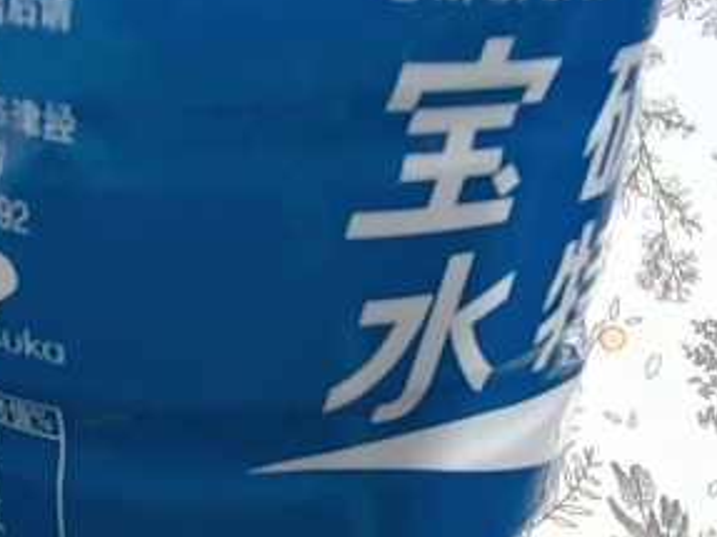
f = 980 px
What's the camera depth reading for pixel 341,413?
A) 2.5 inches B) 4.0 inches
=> A
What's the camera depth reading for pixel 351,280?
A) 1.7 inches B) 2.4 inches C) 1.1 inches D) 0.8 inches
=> B
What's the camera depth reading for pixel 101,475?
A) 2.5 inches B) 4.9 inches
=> A
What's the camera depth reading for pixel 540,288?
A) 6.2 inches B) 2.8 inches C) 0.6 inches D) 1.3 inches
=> B
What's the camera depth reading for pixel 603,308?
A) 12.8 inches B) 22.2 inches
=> A
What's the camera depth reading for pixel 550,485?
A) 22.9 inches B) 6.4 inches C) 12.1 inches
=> C
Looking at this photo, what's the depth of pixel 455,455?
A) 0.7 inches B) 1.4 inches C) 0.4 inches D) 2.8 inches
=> D
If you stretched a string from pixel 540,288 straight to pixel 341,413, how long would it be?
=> 0.7 inches
